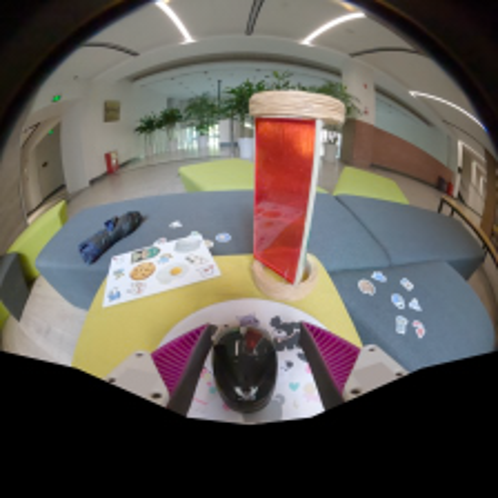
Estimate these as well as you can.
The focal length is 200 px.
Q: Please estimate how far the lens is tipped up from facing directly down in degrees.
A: 54
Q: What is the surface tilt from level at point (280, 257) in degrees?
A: 89
